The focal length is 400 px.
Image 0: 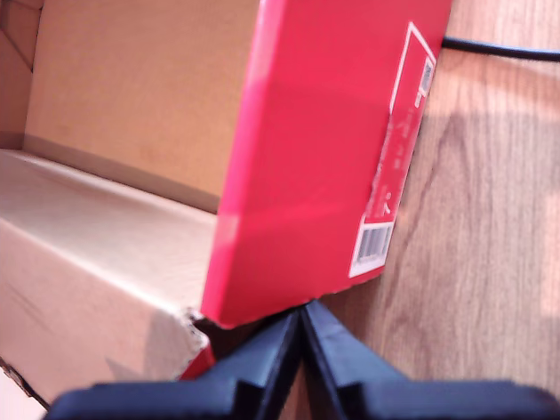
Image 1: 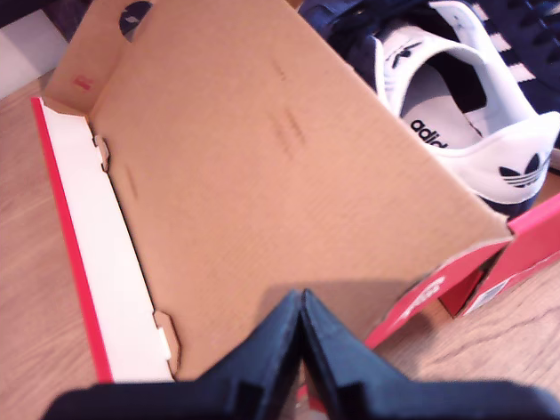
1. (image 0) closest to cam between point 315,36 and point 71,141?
point 315,36
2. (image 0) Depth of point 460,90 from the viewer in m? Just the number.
0.167
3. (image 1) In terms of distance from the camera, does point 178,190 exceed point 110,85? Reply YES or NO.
NO
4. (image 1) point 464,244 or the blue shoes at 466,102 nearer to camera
point 464,244
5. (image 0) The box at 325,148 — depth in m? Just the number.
0.108
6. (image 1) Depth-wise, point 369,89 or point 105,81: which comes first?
point 369,89
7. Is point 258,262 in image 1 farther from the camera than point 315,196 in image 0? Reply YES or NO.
YES
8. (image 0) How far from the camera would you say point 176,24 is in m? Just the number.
0.239
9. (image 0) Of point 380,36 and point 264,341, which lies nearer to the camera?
point 264,341
